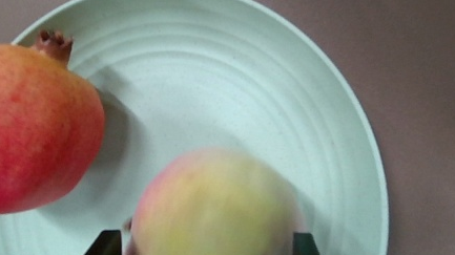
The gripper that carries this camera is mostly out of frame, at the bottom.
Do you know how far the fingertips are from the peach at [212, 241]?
2.7cm

